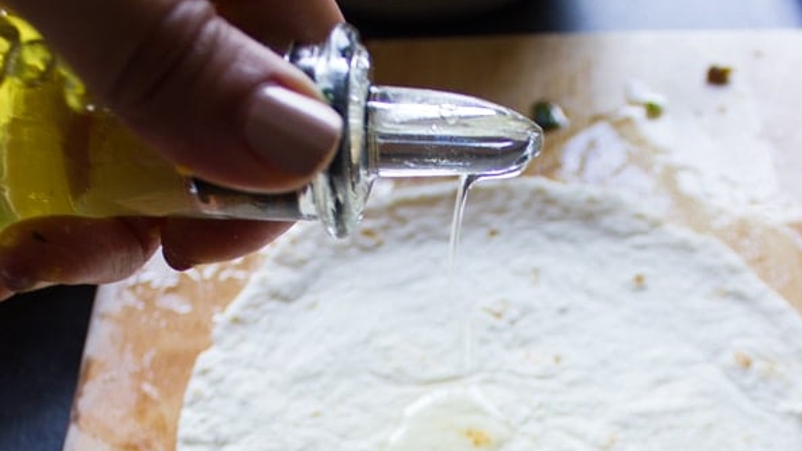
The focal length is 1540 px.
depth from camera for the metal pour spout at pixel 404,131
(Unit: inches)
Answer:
Roughly 12.7 inches.
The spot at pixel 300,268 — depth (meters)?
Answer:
Roughly 0.452 meters.
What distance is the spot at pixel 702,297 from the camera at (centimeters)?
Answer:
Roughly 44.2 centimeters.
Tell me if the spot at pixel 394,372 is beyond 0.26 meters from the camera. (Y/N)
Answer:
Y.
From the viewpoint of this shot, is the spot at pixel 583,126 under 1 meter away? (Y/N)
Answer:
Y.
